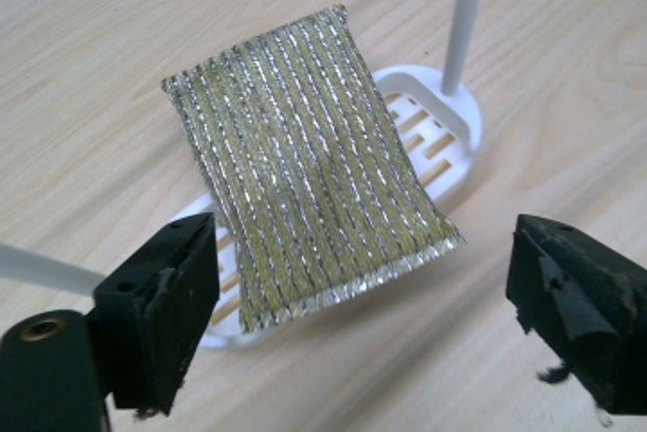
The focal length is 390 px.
the green-and-silver cloth width across	80 mm
the green-and-silver cloth depth (from camera)	157 mm
